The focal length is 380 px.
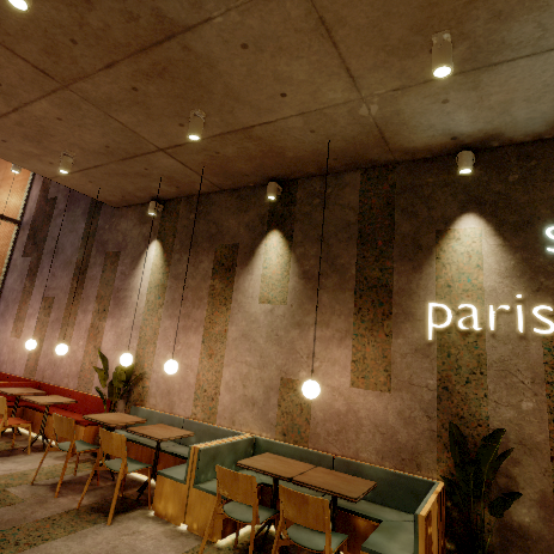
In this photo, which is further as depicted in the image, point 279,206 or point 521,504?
point 279,206

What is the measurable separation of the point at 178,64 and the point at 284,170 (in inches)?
94.2

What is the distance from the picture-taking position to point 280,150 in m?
5.16

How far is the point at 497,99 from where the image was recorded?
3.81 m

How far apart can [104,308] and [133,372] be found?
5.31ft

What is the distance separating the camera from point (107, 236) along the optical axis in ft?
26.8

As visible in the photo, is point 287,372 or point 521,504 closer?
point 521,504

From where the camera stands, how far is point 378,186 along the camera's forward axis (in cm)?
530

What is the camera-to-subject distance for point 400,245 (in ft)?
16.3

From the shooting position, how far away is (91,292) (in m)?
7.98

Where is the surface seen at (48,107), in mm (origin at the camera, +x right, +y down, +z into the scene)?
(-2900, -2162, 4622)

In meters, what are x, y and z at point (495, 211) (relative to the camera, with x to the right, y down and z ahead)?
(2.55, -0.79, 4.51)

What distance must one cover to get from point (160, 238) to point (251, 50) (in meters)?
4.55

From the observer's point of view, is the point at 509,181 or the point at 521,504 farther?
the point at 509,181

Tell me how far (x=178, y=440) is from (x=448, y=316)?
425 centimetres

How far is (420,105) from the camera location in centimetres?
400

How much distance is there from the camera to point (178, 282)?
6.79 m

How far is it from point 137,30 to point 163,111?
1.24 metres

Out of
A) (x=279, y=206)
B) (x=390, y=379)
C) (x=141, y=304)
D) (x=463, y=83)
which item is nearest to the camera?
(x=463, y=83)

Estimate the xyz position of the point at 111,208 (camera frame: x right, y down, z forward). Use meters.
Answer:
(-3.68, -1.54, 8.30)

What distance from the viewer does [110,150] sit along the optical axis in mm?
5606

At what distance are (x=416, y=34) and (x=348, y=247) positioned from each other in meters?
2.75

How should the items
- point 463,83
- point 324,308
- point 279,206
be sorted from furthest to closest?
point 279,206
point 324,308
point 463,83
